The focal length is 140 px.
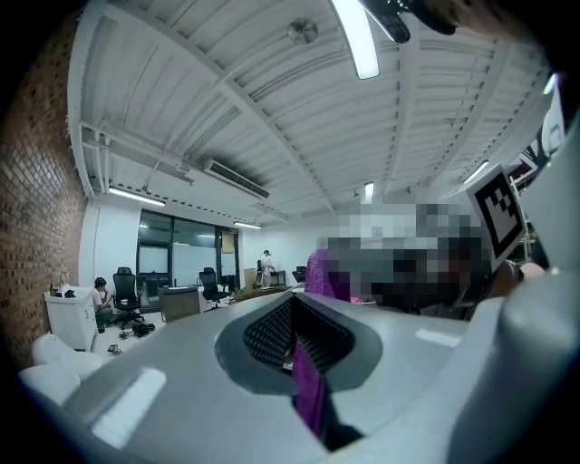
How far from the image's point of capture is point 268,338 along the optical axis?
2.85 inches

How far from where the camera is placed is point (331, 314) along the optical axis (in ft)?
0.23

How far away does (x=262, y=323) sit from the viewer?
70 mm

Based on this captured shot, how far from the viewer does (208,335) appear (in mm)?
52

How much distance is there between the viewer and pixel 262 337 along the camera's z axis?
6.8 cm

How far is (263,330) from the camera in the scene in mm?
70

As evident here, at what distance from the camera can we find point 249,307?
0.264ft

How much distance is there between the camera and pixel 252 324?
0.209 feet

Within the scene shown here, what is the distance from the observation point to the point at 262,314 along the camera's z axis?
0.07 metres
